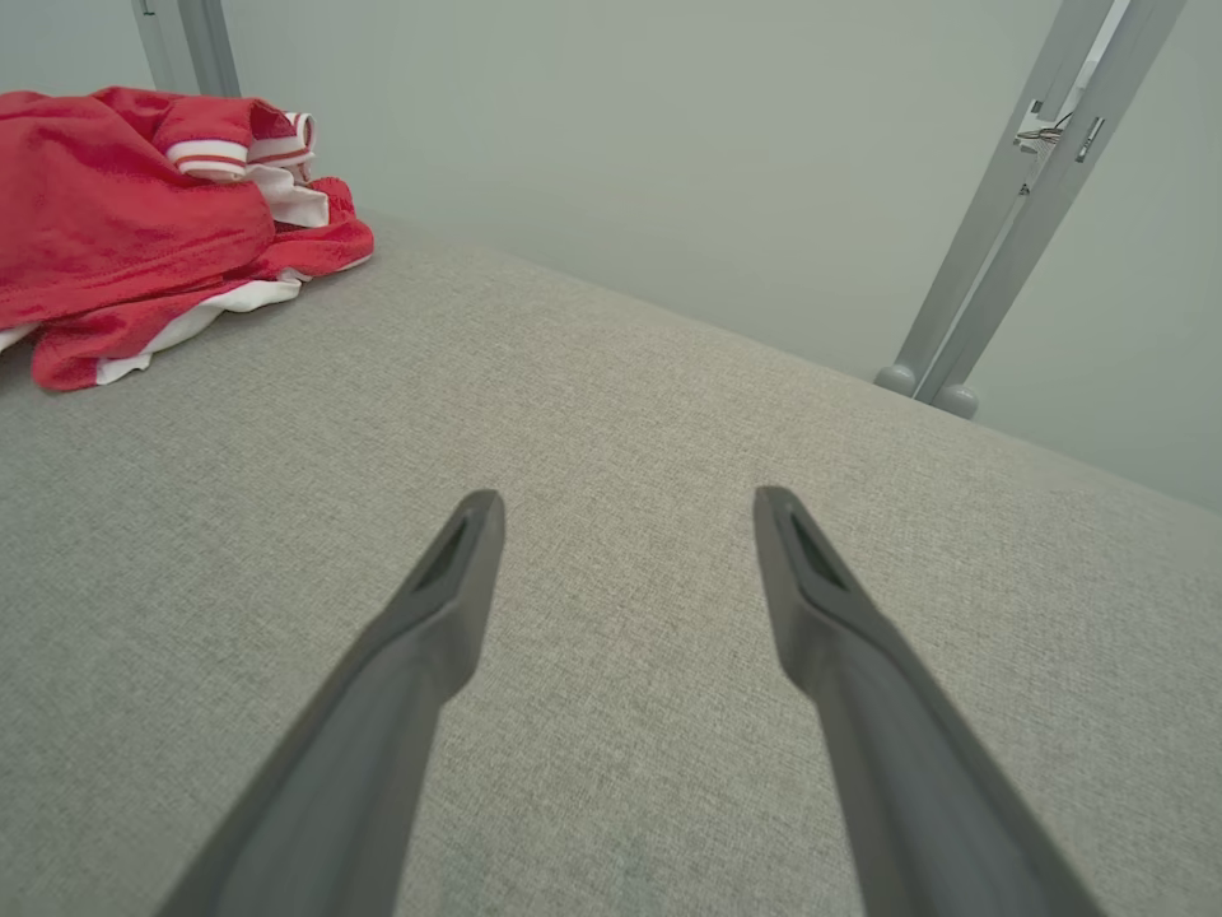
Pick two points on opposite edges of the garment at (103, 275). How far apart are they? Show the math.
Physical size: about 15.3 cm
Edge pixels: (72, 97), (122, 376)
Size in pixels = sqrt((122 - 72)^2 + (376 - 97)^2) = 283 px
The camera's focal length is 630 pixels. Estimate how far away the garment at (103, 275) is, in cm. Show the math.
Distance from the camera = focal length * physical size / size in pixels = 630 * 15.3 / 283 = 34.1 cm
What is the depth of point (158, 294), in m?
0.340
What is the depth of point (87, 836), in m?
0.185
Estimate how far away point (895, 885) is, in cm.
5.8
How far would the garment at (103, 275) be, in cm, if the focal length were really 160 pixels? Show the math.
Distance from the camera = focal length * physical size / size in pixels = 160 * 15.3 / 283 = 8.7 cm
